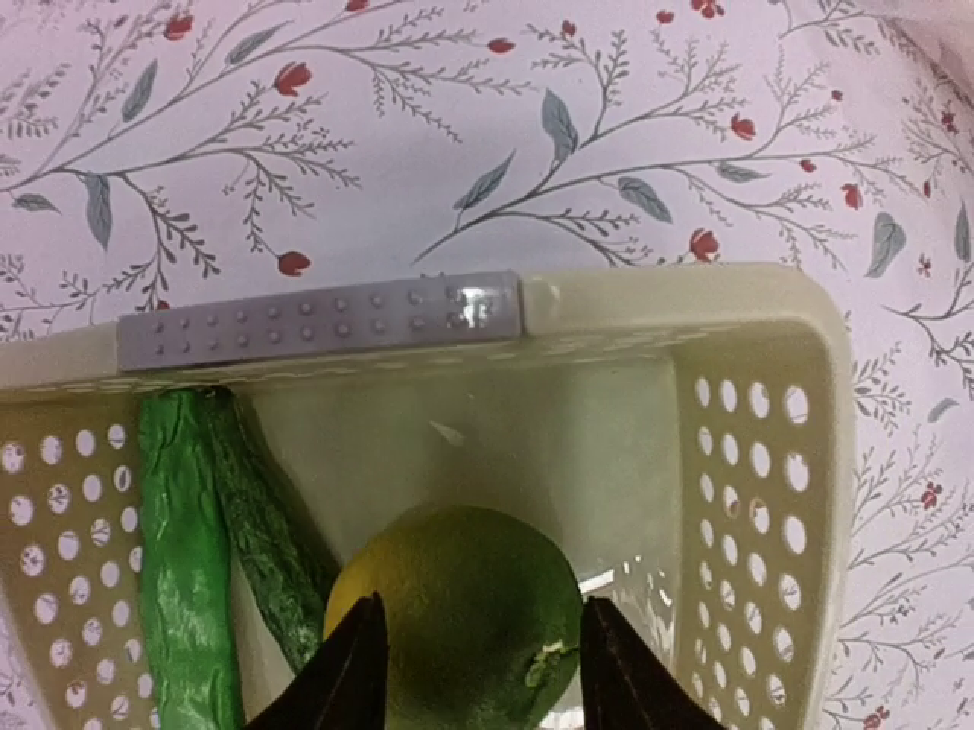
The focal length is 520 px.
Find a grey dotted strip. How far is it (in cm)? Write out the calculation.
Pixel: (467, 307)
Edge pixels: (316, 291), (321, 353)
Size in pixels = √((321 - 316)² + (353 - 291)²) = 62 px
True size ≈ 1.1 cm
Distance from the camera = focal length × true size / size in pixels = 520 × 1.1 / 62 = 9.2 cm
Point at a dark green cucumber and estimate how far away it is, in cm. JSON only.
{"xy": [289, 571], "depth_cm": 14.4}
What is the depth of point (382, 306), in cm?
8.5
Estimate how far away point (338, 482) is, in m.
0.166
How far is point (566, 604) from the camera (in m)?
0.106
